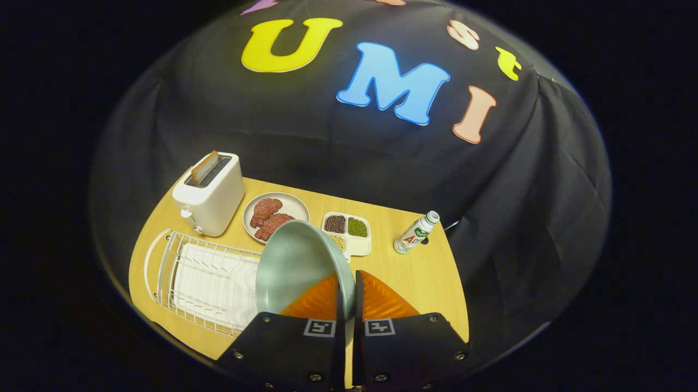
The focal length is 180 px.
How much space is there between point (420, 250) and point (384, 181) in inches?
14.15

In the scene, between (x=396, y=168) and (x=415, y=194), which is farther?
(x=415, y=194)

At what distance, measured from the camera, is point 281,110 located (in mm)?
478

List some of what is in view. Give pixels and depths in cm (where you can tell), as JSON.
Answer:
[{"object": "dish rack", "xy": [202, 277]}, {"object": "wooden table", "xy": [414, 271], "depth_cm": 50.7}]

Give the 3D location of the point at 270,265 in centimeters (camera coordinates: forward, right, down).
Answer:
(21.4, -11.6, 10.0)

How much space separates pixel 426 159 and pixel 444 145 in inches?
4.05

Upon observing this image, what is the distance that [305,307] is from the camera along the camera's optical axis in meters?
0.086

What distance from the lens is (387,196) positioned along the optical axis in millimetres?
814

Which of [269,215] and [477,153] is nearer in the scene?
[269,215]

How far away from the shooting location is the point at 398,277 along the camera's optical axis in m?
0.476

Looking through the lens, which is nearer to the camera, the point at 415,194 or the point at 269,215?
the point at 269,215

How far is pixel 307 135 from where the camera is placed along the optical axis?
0.569m

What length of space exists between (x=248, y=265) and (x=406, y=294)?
0.437 meters

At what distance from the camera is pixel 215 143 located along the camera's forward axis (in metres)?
0.495

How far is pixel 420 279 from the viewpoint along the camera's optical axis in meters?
0.489

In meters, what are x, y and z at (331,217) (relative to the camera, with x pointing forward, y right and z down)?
(0.561, -0.073, 0.052)

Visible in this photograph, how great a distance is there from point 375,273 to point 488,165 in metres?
0.784

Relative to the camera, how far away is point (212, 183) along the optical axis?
0.323 m
